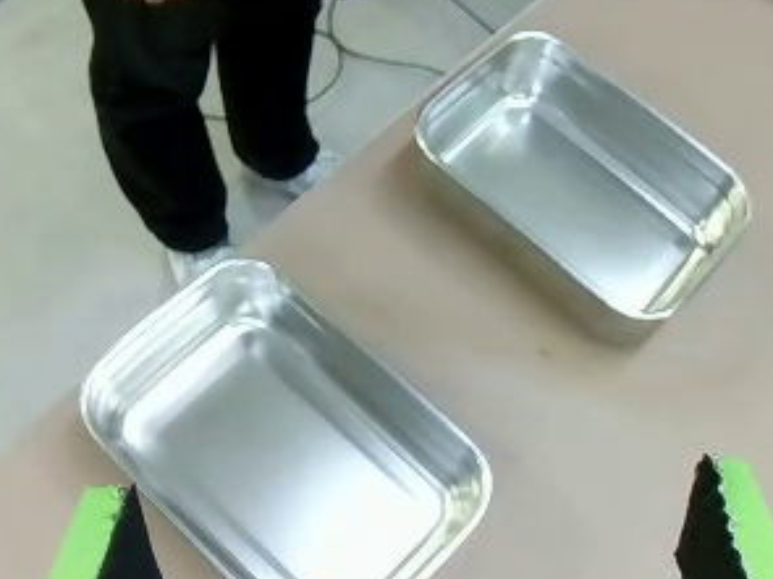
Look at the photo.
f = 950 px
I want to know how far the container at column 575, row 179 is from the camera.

58.9 cm

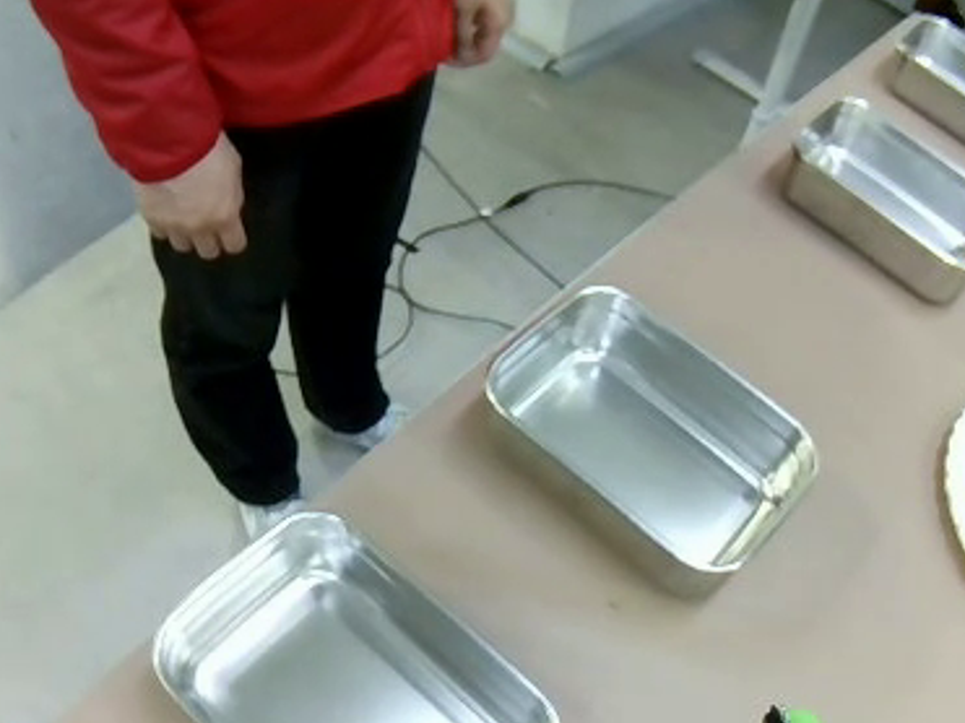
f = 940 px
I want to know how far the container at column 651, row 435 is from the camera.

58.8 cm

